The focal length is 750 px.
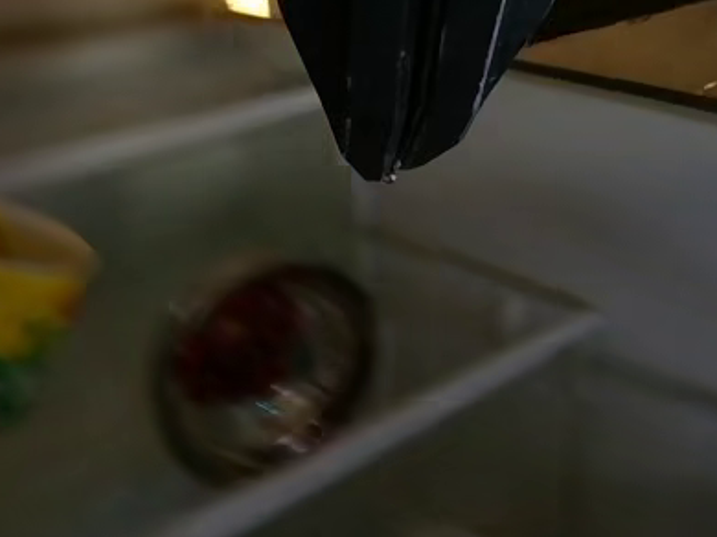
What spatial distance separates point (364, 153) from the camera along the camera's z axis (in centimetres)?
9.9

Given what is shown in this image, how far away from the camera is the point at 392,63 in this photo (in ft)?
0.270

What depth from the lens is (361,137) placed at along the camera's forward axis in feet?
0.313

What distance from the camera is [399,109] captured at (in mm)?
90

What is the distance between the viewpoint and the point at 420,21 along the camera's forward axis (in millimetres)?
77
